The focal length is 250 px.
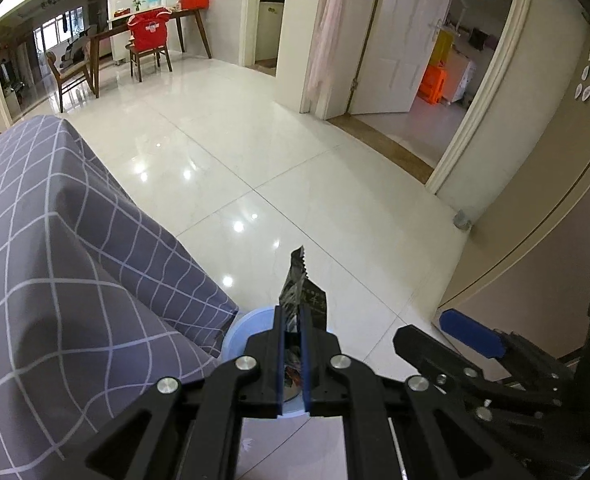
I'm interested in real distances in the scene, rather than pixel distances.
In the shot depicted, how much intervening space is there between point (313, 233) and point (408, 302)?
17.81 inches

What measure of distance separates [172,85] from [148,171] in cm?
129.2

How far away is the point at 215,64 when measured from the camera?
7.103 ft

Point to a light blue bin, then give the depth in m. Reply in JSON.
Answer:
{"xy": [238, 335], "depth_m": 0.515}

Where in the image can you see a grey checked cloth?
[42,262]

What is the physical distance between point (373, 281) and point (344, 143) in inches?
35.40

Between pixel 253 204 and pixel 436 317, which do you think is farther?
pixel 253 204

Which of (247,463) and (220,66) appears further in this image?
(220,66)

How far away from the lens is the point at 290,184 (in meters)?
1.130

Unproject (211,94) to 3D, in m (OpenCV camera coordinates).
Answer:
(-0.634, -1.126, 1.643)

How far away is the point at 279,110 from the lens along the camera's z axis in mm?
1567

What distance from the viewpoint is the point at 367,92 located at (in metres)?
1.543

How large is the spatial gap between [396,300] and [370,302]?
0.358 feet

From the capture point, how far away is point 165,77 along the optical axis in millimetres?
1892

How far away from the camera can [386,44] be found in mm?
1225

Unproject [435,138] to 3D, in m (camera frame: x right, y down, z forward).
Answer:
(1.175, -0.858, 1.764)

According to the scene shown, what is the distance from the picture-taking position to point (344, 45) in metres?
1.130

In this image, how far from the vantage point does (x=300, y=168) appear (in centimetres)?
120.7

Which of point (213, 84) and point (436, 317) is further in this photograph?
point (213, 84)
